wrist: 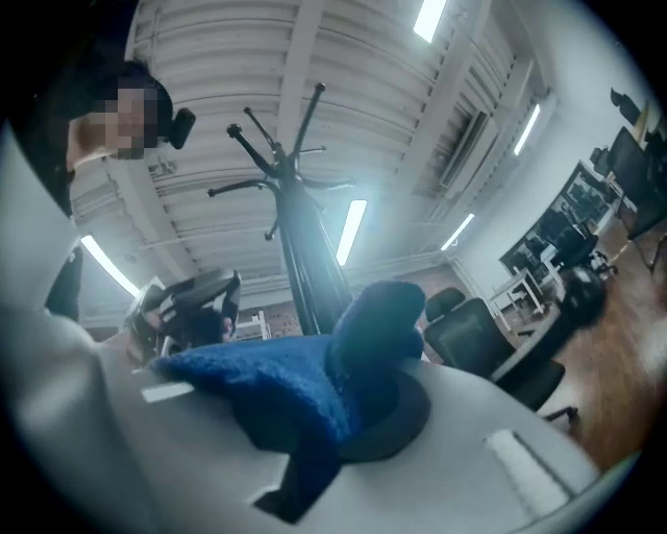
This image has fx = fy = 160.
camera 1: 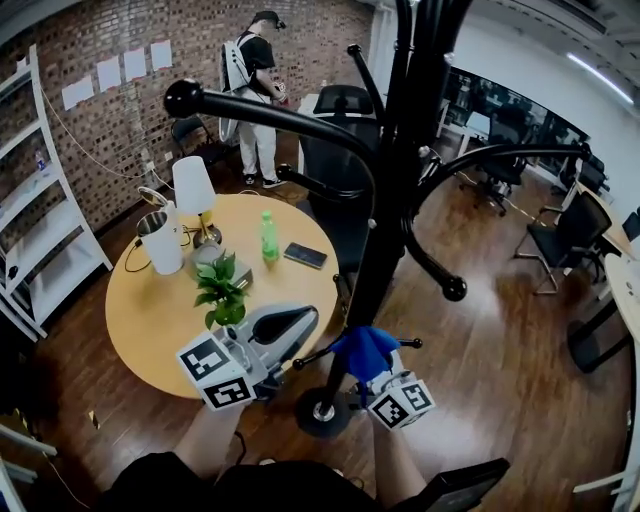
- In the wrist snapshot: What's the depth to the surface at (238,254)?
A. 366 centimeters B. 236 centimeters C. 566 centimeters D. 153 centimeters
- B
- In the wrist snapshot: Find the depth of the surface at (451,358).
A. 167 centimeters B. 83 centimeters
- B
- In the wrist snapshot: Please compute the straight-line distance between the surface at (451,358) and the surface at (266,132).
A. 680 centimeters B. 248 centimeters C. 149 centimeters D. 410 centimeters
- C
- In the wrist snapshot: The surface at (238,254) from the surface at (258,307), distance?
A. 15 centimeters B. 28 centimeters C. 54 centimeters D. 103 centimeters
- D
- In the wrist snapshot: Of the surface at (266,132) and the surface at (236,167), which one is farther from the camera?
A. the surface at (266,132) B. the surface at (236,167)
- B
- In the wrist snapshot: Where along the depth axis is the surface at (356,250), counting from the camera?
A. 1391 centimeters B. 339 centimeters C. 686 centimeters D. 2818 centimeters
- B
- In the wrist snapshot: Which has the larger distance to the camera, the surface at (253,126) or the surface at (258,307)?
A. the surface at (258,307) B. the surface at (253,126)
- A
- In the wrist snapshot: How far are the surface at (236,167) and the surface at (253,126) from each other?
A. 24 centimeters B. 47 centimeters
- B
